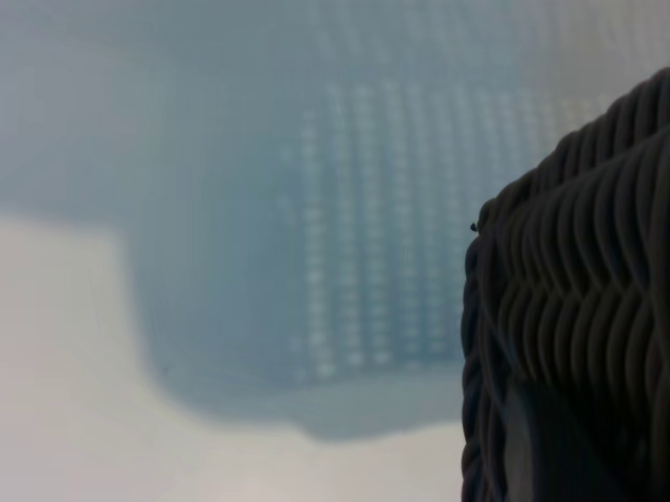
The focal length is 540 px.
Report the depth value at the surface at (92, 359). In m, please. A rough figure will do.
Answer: 0.20m
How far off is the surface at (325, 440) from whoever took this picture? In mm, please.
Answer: 230mm
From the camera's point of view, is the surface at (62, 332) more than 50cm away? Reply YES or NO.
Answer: NO
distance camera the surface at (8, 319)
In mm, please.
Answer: 190mm
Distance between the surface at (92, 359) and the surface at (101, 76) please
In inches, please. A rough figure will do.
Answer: 4in
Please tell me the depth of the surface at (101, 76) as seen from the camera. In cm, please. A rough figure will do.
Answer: 20cm
